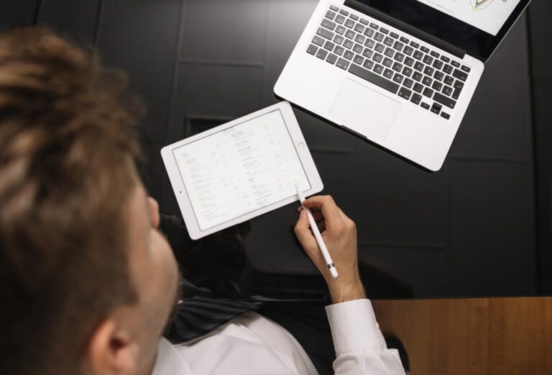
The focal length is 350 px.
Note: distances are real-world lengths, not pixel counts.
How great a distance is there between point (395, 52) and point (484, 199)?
315 millimetres

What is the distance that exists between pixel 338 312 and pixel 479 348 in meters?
0.77

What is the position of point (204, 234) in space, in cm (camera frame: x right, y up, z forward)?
(-12, -8, 59)

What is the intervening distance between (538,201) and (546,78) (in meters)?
0.24

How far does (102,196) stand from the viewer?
0.29 metres

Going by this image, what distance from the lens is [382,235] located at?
623 mm

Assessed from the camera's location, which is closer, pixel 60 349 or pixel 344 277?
pixel 60 349

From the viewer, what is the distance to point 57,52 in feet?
1.06

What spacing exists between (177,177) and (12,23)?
0.42 meters

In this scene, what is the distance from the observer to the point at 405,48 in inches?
25.3

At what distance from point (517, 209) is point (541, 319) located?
682mm

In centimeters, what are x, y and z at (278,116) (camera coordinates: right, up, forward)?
(0, 13, 63)

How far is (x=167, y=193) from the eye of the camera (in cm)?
61

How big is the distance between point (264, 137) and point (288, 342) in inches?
15.6

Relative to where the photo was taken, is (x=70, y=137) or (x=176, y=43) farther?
(x=176, y=43)

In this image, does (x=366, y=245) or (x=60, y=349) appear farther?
(x=366, y=245)

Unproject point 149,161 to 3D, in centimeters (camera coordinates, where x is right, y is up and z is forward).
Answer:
(-22, 5, 62)

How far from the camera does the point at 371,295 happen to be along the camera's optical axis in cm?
60

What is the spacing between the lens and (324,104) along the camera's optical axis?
0.63m

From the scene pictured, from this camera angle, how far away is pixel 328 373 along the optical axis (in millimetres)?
724

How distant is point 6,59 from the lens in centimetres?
31
